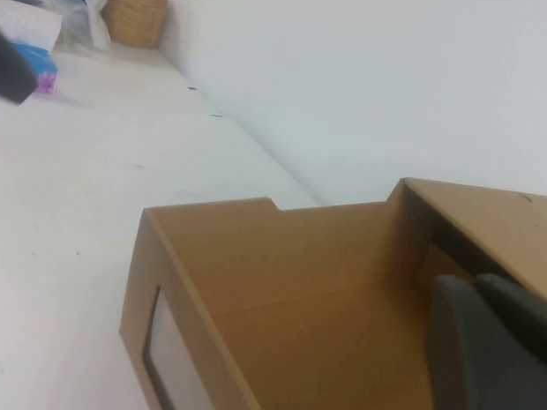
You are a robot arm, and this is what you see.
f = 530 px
<question>Going by depth from the camera, is the woven basket at [135, 15] the nearer one relative to pixel [81, 85]? (Y/N)</question>
<answer>N</answer>
<question>How far away does pixel [398, 317] sit from the point where this was shot?</question>
<answer>about 55.5 cm</answer>
<question>is pixel [487, 350] closer than 10 cm to the camera
(Y/N)</question>
<answer>Y</answer>
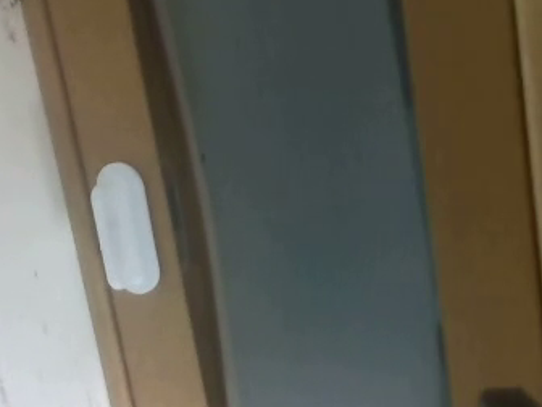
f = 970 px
<question>How far away does pixel [25, 383] sit from the point where this was shot?</question>
<answer>about 26.7 cm</answer>
<question>is pixel [62, 357] closer than 70 cm to the camera
(Y/N)</question>
<answer>Y</answer>
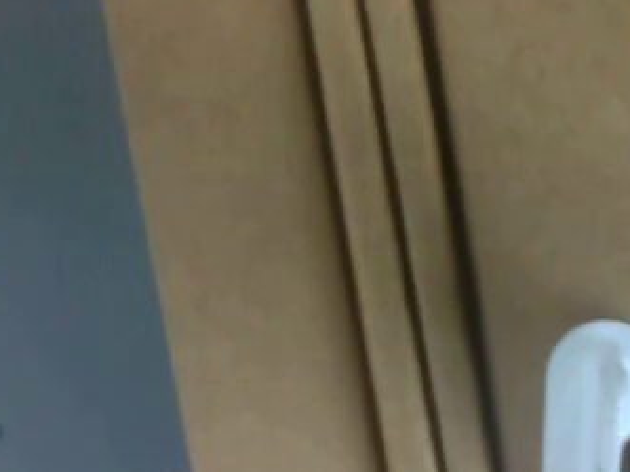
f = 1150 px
<question>How far away does pixel [450, 115] sit from the point where this was shot?</question>
<answer>about 15.9 cm</answer>
<question>is pixel [398, 113] closer than 29 cm to the camera
(Y/N)</question>
<answer>Y</answer>
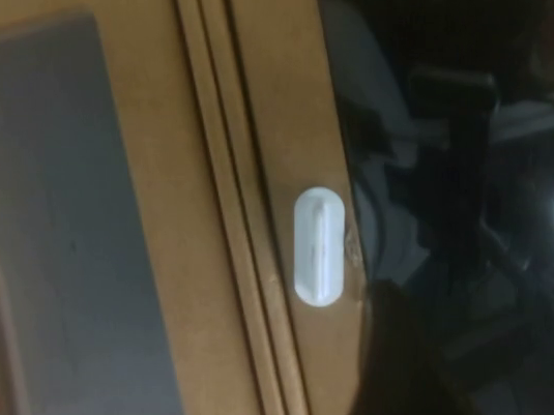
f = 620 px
<question>How far away does the white handle at [319, 246] sit from the point where this was shot?</question>
<answer>about 20.4 cm</answer>
<question>is pixel [214, 393] closer than 30 cm to the camera
(Y/N)</question>
<answer>Y</answer>
